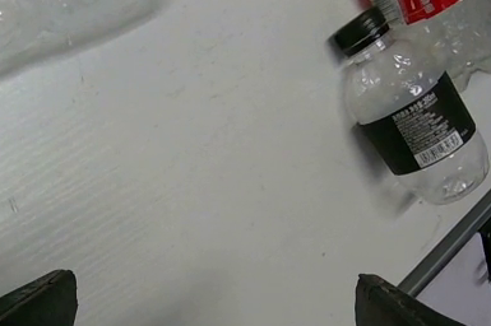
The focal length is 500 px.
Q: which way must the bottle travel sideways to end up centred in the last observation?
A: left
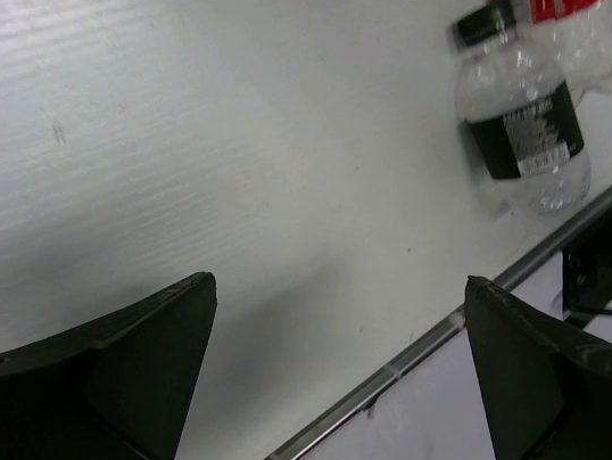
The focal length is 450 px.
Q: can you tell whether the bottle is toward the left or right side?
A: right
